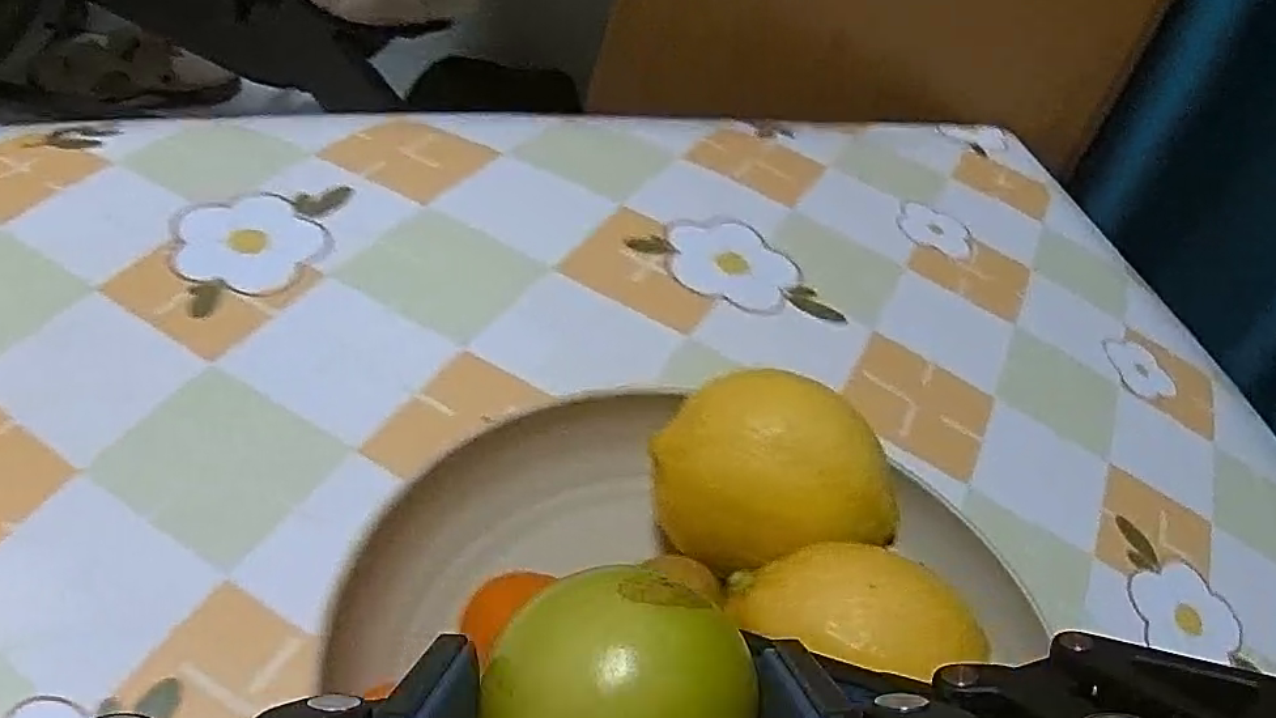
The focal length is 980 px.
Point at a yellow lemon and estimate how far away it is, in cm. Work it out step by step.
Location: (764, 462)
Endpoints: (654, 488), (878, 444)
Apparent size = √((878 − 654)² + (488 − 444)²) = 228 px
Physical size ≈ 5.8 cm
Distance from the camera = focal length × physical size ÷ apparent size = 980 × 5.8 ÷ 228 = 24.9 cm
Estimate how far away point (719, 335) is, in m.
0.341
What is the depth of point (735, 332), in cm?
34.5
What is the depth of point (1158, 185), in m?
0.535
